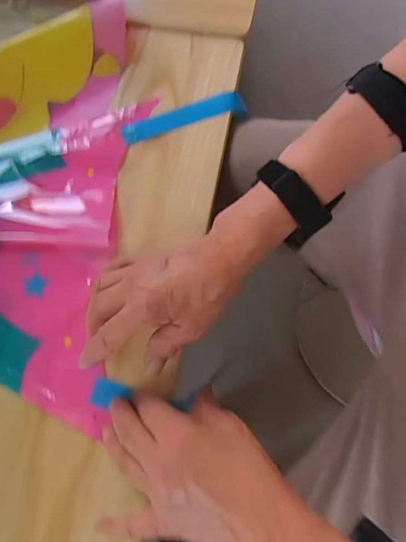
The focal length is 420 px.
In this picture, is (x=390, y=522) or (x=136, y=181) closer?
(x=390, y=522)

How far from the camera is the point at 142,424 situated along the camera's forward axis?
350 millimetres

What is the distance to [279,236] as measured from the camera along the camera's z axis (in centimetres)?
32.1

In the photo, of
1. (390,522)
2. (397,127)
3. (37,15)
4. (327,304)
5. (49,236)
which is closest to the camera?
(397,127)

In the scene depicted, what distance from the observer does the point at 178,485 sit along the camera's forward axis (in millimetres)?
310

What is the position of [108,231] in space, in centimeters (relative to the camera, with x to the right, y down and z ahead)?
(-9.7, -4.3, 43.1)

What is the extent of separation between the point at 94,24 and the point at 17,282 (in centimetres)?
29.8

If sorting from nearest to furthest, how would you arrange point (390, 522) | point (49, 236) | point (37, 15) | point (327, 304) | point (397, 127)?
point (397, 127) → point (390, 522) → point (49, 236) → point (37, 15) → point (327, 304)

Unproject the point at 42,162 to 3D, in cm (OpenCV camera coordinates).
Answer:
(-17.6, -12.0, 45.2)

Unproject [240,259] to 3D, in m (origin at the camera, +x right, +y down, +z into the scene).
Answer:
(0.028, -0.010, 0.321)

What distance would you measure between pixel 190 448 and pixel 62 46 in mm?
435

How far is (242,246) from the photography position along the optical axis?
12.53 inches

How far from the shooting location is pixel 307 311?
811mm

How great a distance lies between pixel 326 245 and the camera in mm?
433

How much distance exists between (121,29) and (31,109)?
143 millimetres

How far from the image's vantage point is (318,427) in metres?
0.890

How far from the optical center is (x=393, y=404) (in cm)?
40.3

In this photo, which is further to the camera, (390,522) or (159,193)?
(159,193)

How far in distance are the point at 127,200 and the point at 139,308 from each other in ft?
0.491

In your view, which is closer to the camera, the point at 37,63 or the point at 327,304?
the point at 37,63

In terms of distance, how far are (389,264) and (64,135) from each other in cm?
36.7

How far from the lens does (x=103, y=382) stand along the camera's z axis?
413 millimetres

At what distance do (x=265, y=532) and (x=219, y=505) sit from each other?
33 mm
